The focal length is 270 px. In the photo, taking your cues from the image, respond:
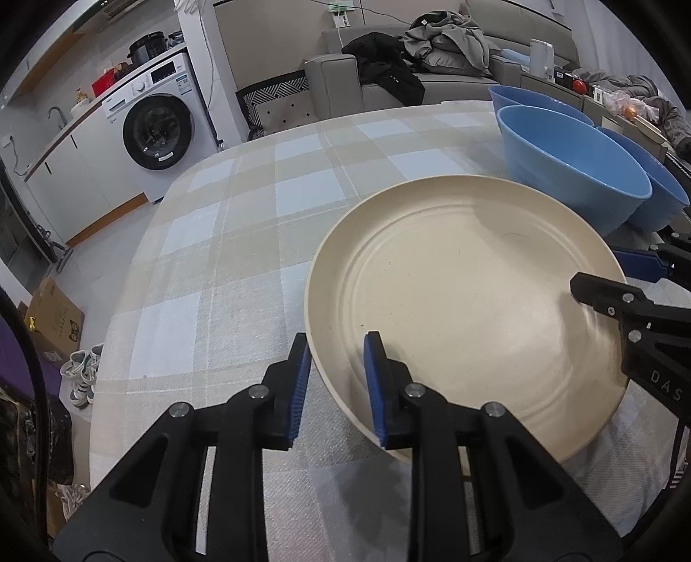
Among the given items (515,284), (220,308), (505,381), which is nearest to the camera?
(505,381)

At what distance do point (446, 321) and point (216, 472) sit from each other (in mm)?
160

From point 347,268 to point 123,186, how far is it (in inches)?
100.02

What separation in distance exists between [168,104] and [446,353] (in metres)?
2.067

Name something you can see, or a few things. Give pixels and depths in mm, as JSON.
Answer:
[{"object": "cream plate", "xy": [467, 311], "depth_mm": 169}, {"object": "checked tablecloth", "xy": [242, 241], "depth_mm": 286}]

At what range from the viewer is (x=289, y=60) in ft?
6.092

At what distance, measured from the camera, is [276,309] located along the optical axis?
0.216 meters

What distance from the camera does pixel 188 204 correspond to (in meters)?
0.388

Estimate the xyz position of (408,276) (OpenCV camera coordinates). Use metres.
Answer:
(0.052, 0.001, 0.187)

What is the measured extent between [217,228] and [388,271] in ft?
0.781

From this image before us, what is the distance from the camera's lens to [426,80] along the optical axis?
1.428 meters

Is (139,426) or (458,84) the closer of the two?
(139,426)

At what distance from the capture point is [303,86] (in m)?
2.114

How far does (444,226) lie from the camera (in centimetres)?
20.7

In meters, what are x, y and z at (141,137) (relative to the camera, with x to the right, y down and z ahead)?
(-1.493, -1.047, 1.393)

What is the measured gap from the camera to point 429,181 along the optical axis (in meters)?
0.207

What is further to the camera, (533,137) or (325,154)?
(325,154)

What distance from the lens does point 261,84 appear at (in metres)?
1.995
